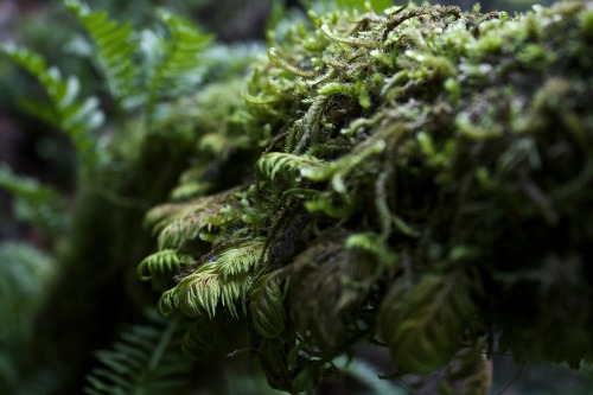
Q: Find the true width of the green leaf at (426, 320).
A: 0.6 in
B: 1.2 in
A: B
Q: Next: the green fern frond at (216, 284) or the green leaf at (426, 320), which is closer to the camera?
A: the green fern frond
B: the green leaf
A: B
Q: What does the green fern frond at (216, 284) measure lengthwise?
A: 3.1 in
B: 1.8 in
A: B
Q: What's the straight distance from the green leaf at (426, 320) over to the green fern frond at (216, 284)?
A: 3.7 in
B: 37.8 in
C: 17.5 in
D: 8.1 in
A: A
